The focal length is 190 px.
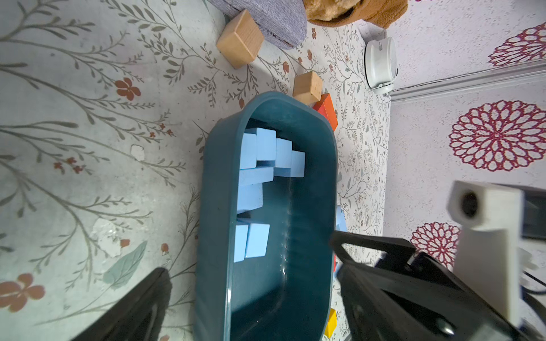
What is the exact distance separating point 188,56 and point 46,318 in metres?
0.19

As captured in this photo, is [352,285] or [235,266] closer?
[352,285]

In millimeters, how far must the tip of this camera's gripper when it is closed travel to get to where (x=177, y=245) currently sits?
98

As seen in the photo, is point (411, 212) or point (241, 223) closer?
point (241, 223)

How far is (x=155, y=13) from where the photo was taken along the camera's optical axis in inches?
5.76

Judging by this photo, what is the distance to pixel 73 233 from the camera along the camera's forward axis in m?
0.12

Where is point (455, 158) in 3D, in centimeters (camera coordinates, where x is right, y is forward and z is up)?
(67.6, 65.6, 3.4)

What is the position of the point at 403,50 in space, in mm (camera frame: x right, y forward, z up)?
(446, 586, 343)

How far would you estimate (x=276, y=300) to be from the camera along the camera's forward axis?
0.791ft

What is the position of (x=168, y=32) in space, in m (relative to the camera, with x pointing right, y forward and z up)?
(-0.073, 0.154, 0.103)

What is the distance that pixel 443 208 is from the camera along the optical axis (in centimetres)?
66.7

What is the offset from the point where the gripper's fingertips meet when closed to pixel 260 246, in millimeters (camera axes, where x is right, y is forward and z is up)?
(0, 87, -19)

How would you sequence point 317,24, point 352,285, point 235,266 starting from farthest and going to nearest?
point 317,24 > point 235,266 > point 352,285

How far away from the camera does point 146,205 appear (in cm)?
14.7

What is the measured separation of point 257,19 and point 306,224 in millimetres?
224

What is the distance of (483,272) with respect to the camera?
0.456 ft

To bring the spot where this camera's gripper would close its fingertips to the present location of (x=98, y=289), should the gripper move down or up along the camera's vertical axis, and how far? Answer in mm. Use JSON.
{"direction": "down", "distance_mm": 25}

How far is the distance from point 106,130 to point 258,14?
163mm

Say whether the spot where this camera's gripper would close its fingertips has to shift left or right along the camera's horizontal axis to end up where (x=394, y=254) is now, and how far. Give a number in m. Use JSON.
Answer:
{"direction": "right", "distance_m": 0.130}

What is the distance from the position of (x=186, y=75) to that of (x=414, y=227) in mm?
902

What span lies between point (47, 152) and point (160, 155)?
0.06 metres

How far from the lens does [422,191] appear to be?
71.1 centimetres

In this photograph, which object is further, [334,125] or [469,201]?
[334,125]

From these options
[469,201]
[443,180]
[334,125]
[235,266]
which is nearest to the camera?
[469,201]

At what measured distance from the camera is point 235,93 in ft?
0.66

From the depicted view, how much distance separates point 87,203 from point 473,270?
280mm

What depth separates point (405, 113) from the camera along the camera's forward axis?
0.76 meters
